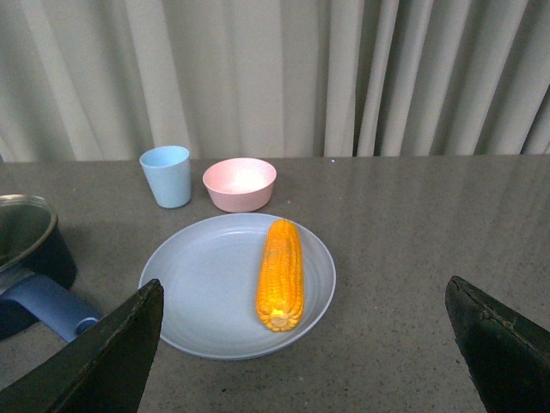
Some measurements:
What's the camera depth reading for the spot at <169, 336>? Use a full sentence.
The spot at <169, 336> lies at roughly 13.2 inches from the camera.

What's the camera depth reading for the spot at <152, 135>? Use a full sentence.
The spot at <152, 135> lies at roughly 28.0 inches from the camera.

What's the camera depth reading for the spot at <332, 194>? Use a full sentence.
The spot at <332, 194> lies at roughly 23.3 inches from the camera.

What's the camera depth reading for the spot at <313, 391>? Use a full sentence.
The spot at <313, 391> lies at roughly 12.1 inches from the camera.

